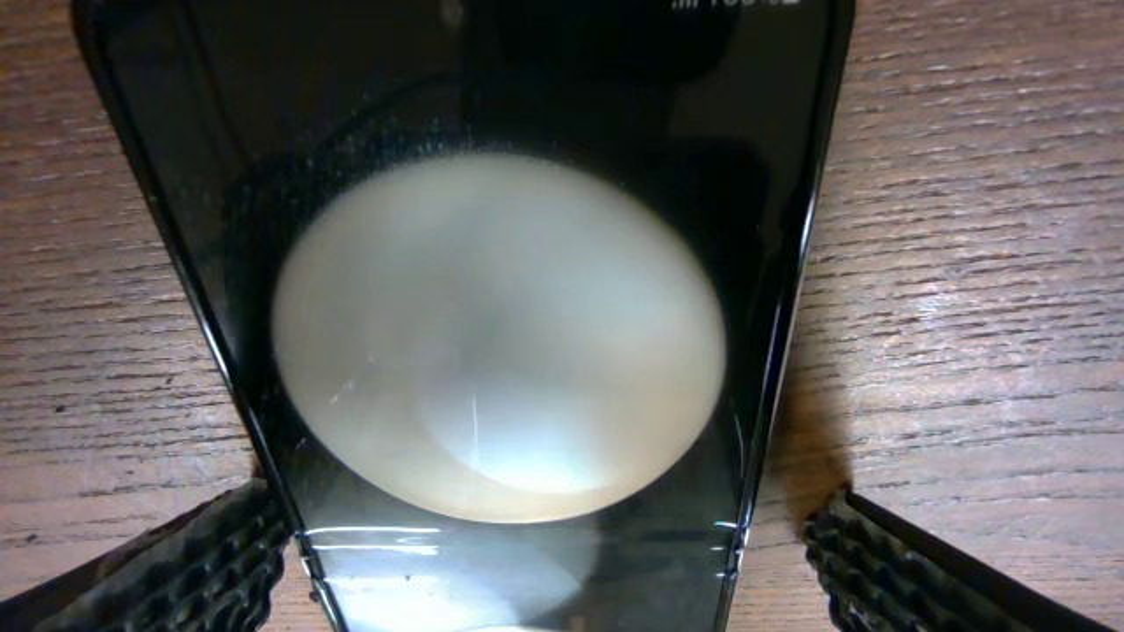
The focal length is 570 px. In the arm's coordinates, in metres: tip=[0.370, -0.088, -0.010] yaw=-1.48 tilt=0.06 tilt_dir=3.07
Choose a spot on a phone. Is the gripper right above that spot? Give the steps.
Phone: at (274, 97)
Going straight down, the gripper lands at: (557, 518)
Error right in the picture: about -0.031 m
Error up in the picture: about 0.066 m
Picture right, in the arm's axes = (cos(yaw), sin(yaw)) = (cos(-1.48), sin(-1.48)) = (0.091, -0.996)
Picture up, in the arm's axes = (-sin(yaw), cos(yaw)) = (0.996, 0.091)
Move = error right * picture right + error up * picture up = -0.031 * (0.091, -0.996) + 0.066 * (0.996, 0.091) = (0.063, 0.037) m
Goal = tip + move = (0.370, -0.088) + (0.063, 0.037) = (0.433, -0.051) m
Length of the move = sqrt(0.063^2 + 0.037^2) = 0.073 m
Lined up (within 0.02 m)? 0.073 >= 0.02, so no
